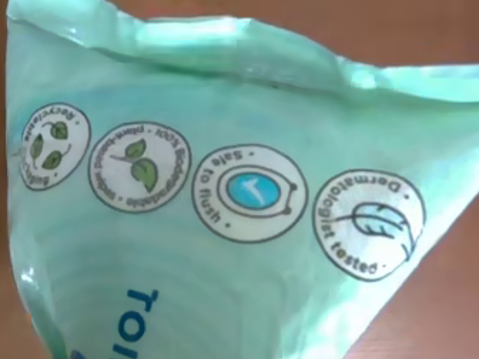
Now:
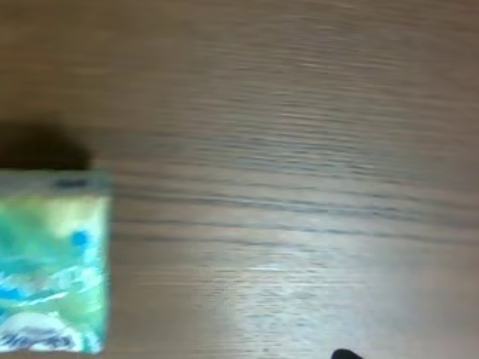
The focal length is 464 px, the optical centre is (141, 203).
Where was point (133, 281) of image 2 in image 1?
out of view
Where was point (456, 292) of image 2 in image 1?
out of view
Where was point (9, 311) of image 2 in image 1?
out of view
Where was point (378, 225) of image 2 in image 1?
out of view
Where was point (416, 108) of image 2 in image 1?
out of view
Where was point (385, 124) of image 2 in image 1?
[464, 340]
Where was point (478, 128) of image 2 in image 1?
out of view
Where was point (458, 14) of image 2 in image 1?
out of view
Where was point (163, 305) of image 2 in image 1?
out of view
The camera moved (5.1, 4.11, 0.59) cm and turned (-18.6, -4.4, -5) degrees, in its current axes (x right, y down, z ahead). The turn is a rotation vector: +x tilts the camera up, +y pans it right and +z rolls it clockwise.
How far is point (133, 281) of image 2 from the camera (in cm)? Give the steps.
Match in image 1: out of view, so can't triangulate
Depth by eye ≈ 21.6 cm
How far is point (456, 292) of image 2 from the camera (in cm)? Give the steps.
Match in image 1: out of view, so can't triangulate
Depth by eye ≈ 25.0 cm
